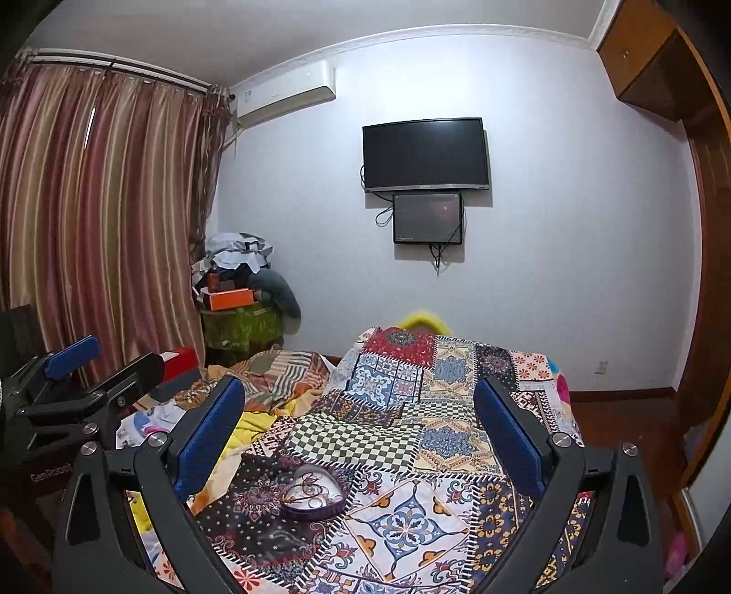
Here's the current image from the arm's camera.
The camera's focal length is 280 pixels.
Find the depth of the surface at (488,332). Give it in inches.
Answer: 61.1 inches, roughly.
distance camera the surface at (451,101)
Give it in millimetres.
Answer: Roughly 1322 millimetres from the viewpoint.
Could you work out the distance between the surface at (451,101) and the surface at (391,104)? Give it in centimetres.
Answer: Somewhere around 37.8 centimetres.
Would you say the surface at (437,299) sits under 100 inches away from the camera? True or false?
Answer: True.
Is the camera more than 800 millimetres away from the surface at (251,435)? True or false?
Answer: False.
